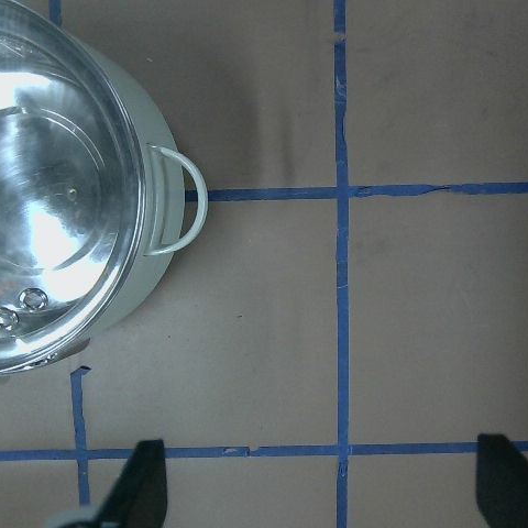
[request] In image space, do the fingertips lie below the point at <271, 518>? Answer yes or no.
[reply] No.
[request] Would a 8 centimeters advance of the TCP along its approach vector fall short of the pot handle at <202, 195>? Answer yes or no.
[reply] yes
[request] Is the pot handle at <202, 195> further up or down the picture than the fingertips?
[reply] The pot handle at <202, 195> is further up in the picture.
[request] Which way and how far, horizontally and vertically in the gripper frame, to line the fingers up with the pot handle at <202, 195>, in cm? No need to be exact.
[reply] The sideways and vertical offset from the gripper's axis to the pot handle at <202, 195> is 6 centimeters to the left and 8 centimeters up.
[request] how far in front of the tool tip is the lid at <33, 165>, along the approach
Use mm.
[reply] The forward offset of the lid at <33, 165> from the gripper's fingertips along the approach axis is 264 millimeters.
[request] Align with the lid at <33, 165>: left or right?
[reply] To center on the lid at <33, 165>, the arm must translate left.
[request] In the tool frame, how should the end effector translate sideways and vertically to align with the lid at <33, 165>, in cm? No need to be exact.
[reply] Aligning the claw with the lid at <33, 165> in the tool frame takes 21 centimeters to the left and 11 centimeters up.
